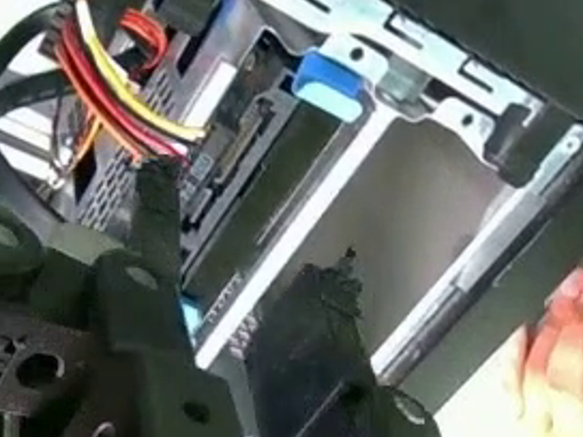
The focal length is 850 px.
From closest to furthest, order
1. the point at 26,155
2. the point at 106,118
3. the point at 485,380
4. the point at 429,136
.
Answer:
the point at 106,118 < the point at 429,136 < the point at 26,155 < the point at 485,380

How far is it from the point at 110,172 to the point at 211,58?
0.059 meters

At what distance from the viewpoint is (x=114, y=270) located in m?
0.112

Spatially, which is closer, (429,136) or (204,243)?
(204,243)

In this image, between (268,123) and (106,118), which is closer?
(106,118)

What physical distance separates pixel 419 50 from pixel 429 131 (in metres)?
0.104

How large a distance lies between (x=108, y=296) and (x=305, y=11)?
3.91 inches

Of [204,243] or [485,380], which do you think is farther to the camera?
[485,380]

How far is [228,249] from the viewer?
230mm

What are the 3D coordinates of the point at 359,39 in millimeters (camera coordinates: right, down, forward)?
(14, -40, 202)

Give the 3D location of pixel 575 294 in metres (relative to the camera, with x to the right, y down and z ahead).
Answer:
(0.148, 0.041, 0.472)

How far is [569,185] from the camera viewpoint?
0.737ft

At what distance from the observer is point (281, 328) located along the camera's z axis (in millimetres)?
152

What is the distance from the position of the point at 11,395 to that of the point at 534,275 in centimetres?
16.4

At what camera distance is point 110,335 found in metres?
0.097

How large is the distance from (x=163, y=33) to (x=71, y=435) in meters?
0.178

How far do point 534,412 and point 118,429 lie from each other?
17.30 inches

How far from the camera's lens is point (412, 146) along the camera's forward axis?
12.01 inches

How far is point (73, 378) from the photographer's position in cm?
10.5

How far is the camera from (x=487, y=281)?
0.765ft

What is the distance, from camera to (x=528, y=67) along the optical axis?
202 millimetres

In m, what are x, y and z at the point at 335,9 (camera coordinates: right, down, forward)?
(0.008, -0.043, 0.187)

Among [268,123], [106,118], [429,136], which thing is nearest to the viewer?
[106,118]
